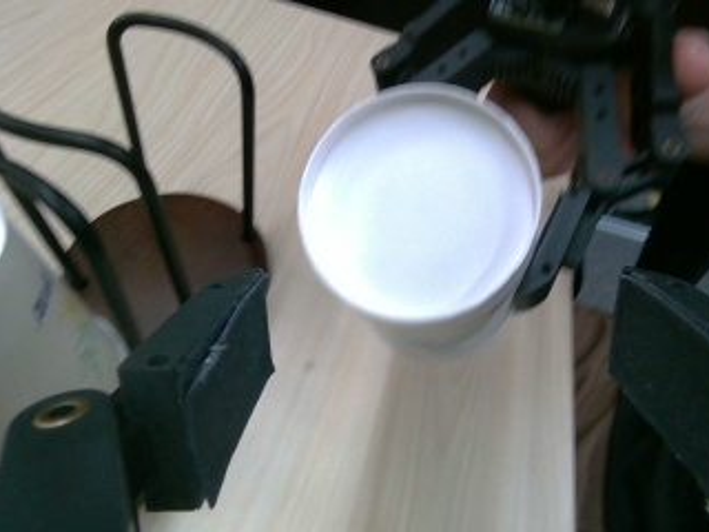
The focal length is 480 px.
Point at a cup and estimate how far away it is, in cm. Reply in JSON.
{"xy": [419, 213], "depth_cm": 10.7}
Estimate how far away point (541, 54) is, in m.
0.176
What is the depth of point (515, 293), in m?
0.141
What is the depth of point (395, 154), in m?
0.110
